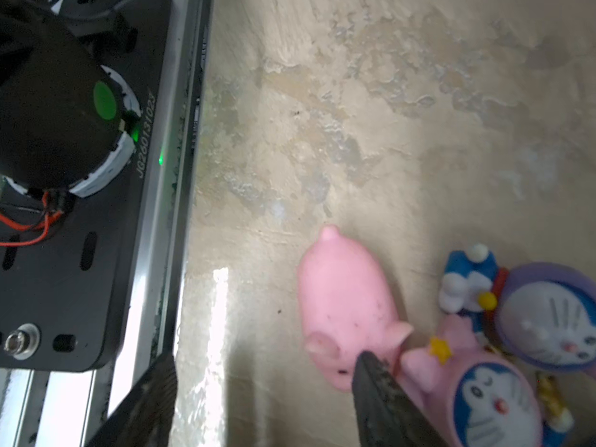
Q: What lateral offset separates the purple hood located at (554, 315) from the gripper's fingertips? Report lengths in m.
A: Best guess: 0.080 metres right.
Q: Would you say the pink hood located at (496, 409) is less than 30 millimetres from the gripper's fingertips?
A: nope
